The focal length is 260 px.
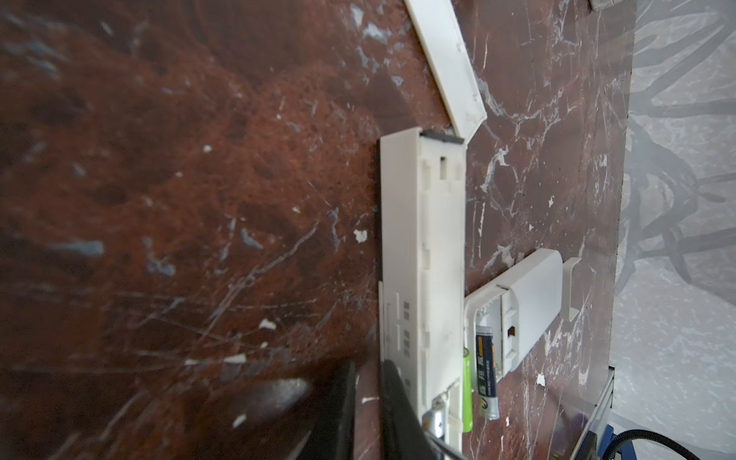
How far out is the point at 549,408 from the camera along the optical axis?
0.878 feet

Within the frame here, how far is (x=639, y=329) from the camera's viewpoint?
1.670 feet

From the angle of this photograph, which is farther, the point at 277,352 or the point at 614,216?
the point at 614,216

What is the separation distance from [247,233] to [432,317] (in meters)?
0.066

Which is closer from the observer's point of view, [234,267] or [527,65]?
[234,267]

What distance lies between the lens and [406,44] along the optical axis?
107 millimetres

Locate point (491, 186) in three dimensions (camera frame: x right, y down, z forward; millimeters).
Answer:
(78, -25, 161)

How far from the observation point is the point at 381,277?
106 millimetres

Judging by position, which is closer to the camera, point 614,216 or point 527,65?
point 527,65

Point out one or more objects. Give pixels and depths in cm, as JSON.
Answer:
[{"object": "long white remote control", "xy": [422, 259], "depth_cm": 8.8}, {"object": "dark battery", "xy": [488, 370], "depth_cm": 13.9}, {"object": "shorter white remote", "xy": [529, 303], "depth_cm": 16.4}]

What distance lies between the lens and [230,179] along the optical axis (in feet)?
0.227

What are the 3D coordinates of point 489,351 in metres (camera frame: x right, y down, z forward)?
(0.067, 0.062, 0.141)

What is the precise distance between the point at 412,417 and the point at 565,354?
1.085 feet

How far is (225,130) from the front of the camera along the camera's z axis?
0.222 ft

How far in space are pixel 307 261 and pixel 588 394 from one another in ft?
1.731

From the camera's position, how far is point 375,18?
0.316 ft

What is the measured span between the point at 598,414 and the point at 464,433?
1.595 feet

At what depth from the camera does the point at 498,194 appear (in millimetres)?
168
